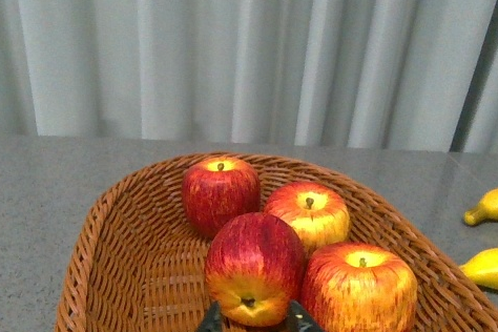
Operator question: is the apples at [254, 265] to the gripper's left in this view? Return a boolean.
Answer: false
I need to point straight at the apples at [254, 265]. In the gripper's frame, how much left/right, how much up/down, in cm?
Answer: right by 2.0 centimeters / down by 8.3 centimeters
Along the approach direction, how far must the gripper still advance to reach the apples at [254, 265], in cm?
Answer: 13.0 centimeters
